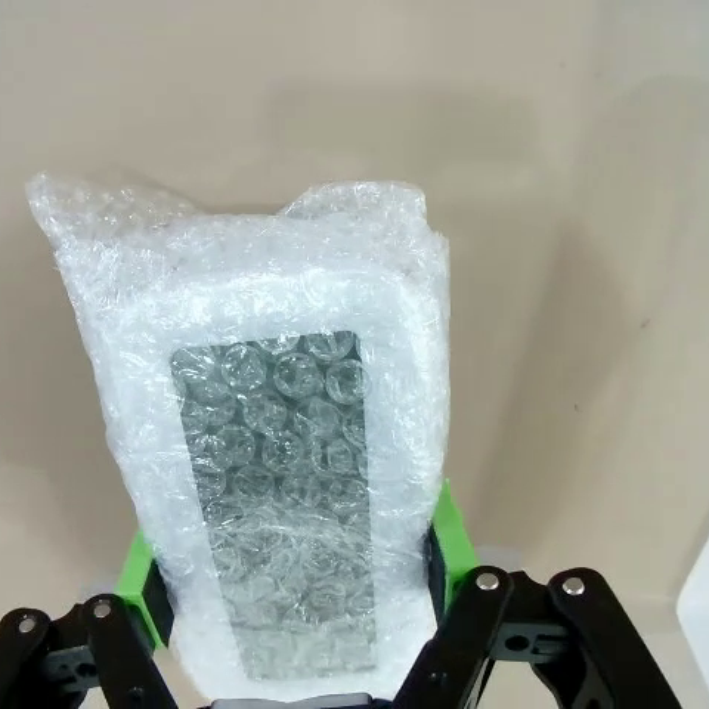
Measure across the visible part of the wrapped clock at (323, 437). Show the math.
Physical span ≈ 7.3 cm
Endpoints: (108, 437), (445, 437)
Span in pixels = 445 - 108 = 337 px
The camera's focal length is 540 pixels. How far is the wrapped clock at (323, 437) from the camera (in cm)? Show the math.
Distance = focal length * physical span / span in pixels = 540 * 7.3 / 337 = 11.7 cm
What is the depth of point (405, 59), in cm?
13.6
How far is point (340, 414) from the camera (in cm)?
10.8
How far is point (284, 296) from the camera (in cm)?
10.0
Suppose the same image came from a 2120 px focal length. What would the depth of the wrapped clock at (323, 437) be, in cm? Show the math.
Distance = focal length * physical span / span in pixels = 2120 * 7.3 / 337 = 45.9 cm
